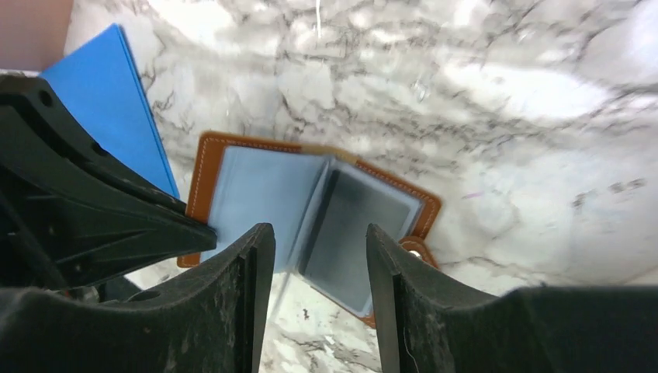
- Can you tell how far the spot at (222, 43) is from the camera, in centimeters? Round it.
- 24 centimeters
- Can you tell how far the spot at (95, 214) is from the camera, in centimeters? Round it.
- 17 centimeters
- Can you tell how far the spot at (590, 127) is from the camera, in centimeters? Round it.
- 16 centimeters
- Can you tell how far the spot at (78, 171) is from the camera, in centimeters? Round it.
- 16 centimeters
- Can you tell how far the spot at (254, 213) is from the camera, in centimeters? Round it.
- 21 centimeters
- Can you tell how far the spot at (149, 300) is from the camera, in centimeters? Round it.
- 7 centimeters
